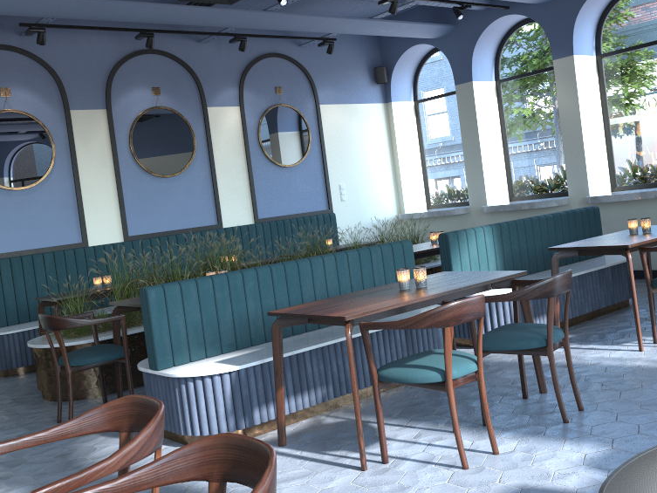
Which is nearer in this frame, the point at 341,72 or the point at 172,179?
the point at 172,179

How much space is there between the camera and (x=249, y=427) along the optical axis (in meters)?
4.59

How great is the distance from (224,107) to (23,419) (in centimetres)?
512

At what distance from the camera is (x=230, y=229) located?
9804 mm

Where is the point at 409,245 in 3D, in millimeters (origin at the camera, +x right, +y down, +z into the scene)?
(625, -7, 5932)

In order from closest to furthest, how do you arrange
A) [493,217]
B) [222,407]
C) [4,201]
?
[222,407], [4,201], [493,217]

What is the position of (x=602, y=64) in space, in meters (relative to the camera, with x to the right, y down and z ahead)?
(3.34, -2.22, 9.23)

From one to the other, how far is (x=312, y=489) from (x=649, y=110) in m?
7.01

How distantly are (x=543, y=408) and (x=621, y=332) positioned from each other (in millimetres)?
2017

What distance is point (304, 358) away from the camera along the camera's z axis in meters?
4.81

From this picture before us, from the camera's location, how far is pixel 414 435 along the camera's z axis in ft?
13.9

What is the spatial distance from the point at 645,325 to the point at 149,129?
5951mm

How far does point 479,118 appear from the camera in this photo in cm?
1030

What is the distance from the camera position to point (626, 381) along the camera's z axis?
4696 mm

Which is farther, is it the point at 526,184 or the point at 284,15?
the point at 526,184

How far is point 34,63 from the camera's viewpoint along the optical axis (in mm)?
8465

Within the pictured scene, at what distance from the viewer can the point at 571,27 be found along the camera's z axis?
8952 mm

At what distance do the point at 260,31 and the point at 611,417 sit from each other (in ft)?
25.0

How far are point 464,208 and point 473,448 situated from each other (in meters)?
6.92

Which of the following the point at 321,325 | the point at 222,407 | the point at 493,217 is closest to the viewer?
the point at 222,407

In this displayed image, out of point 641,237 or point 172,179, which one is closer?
point 641,237

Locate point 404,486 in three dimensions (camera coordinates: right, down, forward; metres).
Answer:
(0.35, 1.09, 3.53)

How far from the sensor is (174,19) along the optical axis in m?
8.02
